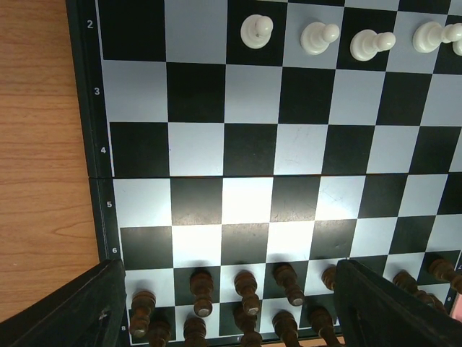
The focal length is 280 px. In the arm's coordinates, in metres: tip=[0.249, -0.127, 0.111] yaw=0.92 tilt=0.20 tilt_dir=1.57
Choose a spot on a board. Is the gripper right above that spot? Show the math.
Board: at (236, 158)
Going straight down, the gripper lands at: (208, 190)
Gap right in the picture ≈ 0.018 m
Gap up in the picture ≈ 0.020 m
Picture right, in the arm's axes = (cos(yaw), sin(yaw)) = (cos(0.92), sin(0.92)) = (0.606, 0.796)
Picture up, in the arm's axes = (-sin(yaw), cos(yaw)) = (-0.796, 0.606)
Move = gap right * picture right + gap up * picture up = 0.018 * (0.606, 0.796) + 0.020 * (-0.796, 0.606) = (-0.005, 0.026) m
New position = tip + move = (0.249, -0.127) + (-0.005, 0.026) = (0.244, -0.101) m
Length of the move = sqrt((-0.005)^2 + 0.026^2) = 0.026 m
Lined up (within 0.02 m)? 0.026 >= 0.02, so no
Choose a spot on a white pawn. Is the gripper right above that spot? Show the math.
White pawn: at (318, 35)
Going straight down, the gripper lands at: (208, 190)
Gap right in the picture ≈ 0.057 m
Gap up in the picture ≈ 0.085 m
Picture right, in the arm's axes = (cos(yaw), sin(yaw)) = (cos(0.92), sin(0.92)) = (0.606, 0.796)
Picture up, in the arm's axes = (-sin(yaw), cos(yaw)) = (-0.796, 0.606)
Move = gap right * picture right + gap up * picture up = 0.057 * (0.606, 0.796) + 0.085 * (-0.796, 0.606) = (-0.033, 0.097) m
New position = tip + move = (0.249, -0.127) + (-0.033, 0.097) = (0.216, -0.030) m
Length of the move = sqrt((-0.033)^2 + 0.097^2) = 0.102 m
Lined up (within 0.02 m)? 0.102 >= 0.02, so no
